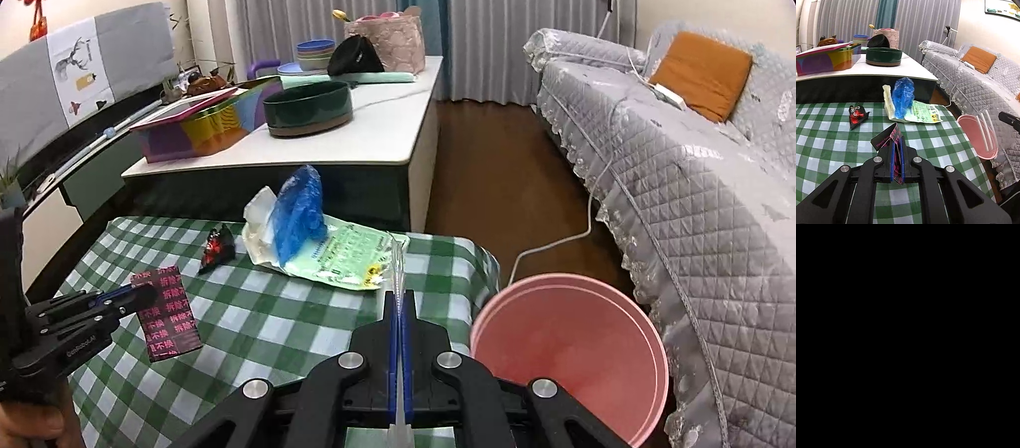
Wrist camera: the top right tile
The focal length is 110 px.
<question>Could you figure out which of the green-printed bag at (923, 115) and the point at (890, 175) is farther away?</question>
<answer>The green-printed bag at (923, 115)</answer>
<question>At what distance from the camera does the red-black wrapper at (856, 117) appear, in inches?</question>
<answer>9.8in</answer>
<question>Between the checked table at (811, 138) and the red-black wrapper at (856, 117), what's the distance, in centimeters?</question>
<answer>13.9cm</answer>
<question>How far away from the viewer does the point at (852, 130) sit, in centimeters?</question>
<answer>23.4cm</answer>
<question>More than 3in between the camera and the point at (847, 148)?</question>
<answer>Yes</answer>
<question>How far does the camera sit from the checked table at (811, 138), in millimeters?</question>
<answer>177mm</answer>
